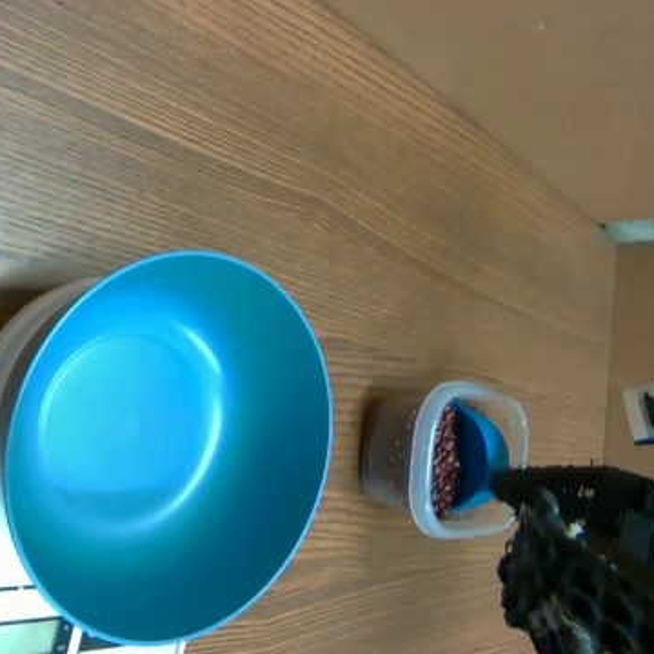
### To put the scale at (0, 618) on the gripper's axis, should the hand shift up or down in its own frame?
Down

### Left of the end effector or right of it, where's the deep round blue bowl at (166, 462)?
Left

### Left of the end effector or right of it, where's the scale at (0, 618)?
Left

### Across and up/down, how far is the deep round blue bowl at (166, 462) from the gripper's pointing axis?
0.041 m to the left, 0.131 m down

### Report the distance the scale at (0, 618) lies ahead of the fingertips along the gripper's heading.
0.120 m

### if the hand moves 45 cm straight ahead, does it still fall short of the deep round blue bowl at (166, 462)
Nope

